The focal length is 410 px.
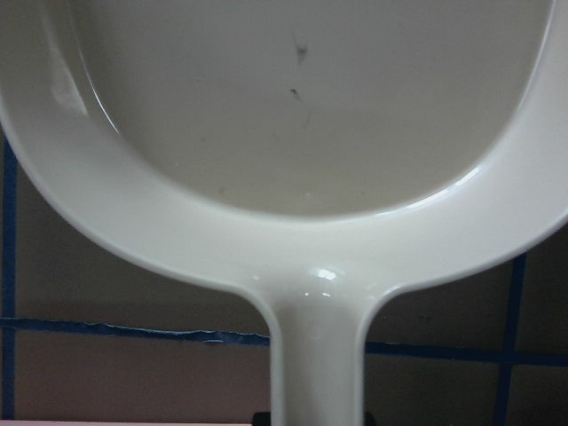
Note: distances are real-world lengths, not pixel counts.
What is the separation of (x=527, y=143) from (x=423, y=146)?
44mm

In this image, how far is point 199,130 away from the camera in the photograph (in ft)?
0.599

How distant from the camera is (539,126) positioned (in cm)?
17.9

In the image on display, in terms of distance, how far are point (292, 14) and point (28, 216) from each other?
10.07 inches

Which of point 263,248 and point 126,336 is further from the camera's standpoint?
point 126,336

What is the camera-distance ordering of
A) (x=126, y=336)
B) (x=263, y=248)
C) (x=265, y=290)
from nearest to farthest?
(x=265, y=290) → (x=263, y=248) → (x=126, y=336)

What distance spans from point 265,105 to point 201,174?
4.2 centimetres

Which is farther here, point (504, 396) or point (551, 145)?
point (504, 396)

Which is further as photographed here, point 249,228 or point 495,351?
point 495,351

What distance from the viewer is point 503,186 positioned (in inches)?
6.98

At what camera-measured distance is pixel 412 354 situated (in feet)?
1.101

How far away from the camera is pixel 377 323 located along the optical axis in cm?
33.3

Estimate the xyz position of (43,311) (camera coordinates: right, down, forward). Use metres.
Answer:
(-0.187, 0.076, 0.319)

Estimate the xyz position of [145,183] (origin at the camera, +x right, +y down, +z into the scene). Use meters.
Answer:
(-0.061, -0.014, 0.181)

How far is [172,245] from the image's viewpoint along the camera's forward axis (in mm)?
161

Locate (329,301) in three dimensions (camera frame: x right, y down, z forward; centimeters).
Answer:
(1.6, 3.1, 14.6)

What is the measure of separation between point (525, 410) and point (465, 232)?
0.873ft

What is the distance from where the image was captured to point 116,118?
183 millimetres

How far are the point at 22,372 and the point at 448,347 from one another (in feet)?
1.120

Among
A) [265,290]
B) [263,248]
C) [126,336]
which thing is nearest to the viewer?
[265,290]

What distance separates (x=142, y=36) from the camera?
0.574ft

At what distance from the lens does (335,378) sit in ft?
0.440

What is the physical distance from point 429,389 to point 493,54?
268 mm
